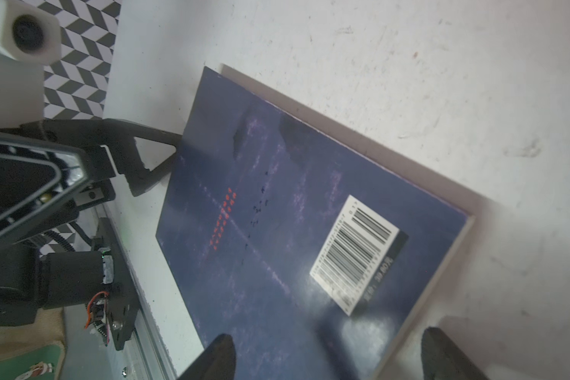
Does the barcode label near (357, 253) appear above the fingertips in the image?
yes

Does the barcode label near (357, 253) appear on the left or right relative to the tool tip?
right

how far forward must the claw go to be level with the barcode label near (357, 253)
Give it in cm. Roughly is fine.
2 centimetres

